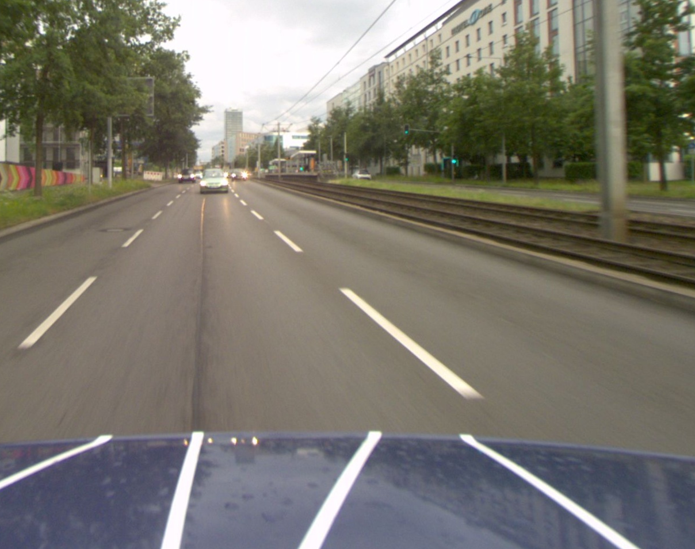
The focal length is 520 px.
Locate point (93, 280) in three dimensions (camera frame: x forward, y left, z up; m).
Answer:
(7.37, 3.81, -0.18)

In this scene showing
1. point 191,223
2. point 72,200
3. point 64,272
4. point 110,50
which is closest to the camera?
point 64,272

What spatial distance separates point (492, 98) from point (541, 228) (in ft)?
105

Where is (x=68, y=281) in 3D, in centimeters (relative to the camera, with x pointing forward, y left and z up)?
(732, 421, -21)

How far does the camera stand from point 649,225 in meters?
15.3

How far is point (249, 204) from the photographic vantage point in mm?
21477

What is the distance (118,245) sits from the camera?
10738 millimetres

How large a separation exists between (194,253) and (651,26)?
107 feet

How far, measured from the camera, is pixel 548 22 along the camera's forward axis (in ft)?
195

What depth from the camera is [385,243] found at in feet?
37.1

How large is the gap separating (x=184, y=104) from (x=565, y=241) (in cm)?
3253

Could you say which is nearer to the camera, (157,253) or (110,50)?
(157,253)

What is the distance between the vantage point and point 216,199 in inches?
979

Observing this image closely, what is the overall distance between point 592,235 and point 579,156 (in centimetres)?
4193

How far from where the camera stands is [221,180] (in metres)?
31.4

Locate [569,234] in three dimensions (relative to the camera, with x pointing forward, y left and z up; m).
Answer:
(14.08, -4.80, 1.06)

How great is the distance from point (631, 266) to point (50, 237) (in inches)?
464

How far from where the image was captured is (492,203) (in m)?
21.8

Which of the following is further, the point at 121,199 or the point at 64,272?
the point at 121,199

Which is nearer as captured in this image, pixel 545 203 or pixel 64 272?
pixel 64 272

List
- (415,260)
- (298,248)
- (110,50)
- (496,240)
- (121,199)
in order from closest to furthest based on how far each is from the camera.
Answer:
1. (415,260)
2. (298,248)
3. (496,240)
4. (110,50)
5. (121,199)

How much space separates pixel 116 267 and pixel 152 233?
4.57 m

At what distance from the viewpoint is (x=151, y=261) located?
902cm
